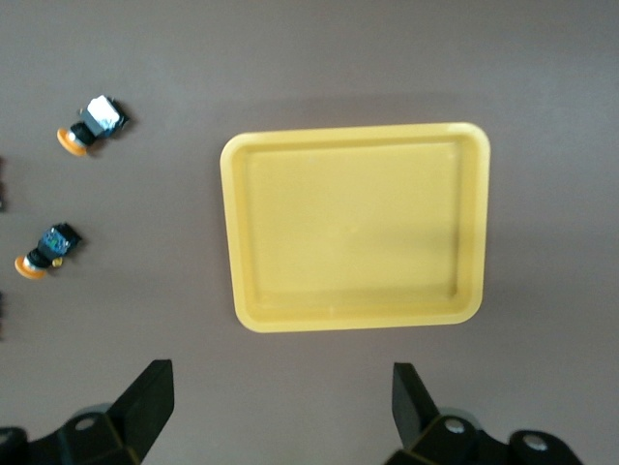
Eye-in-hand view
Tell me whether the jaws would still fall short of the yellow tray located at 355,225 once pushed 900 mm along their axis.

Nope

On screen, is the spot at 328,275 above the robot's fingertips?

Yep.

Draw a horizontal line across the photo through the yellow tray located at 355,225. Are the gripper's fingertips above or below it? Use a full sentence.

The gripper's fingertips appear below the yellow tray located at 355,225 in the photo.

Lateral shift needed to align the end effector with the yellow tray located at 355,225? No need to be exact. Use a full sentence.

Lining my fingers up with the yellow tray located at 355,225 takes a sideways move of 73 mm to the right.

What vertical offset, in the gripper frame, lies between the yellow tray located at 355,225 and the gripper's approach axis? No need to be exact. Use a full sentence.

To bring the jaws onto the yellow tray located at 355,225 vertically in the wrist view, the gripper should travel 32 mm up.

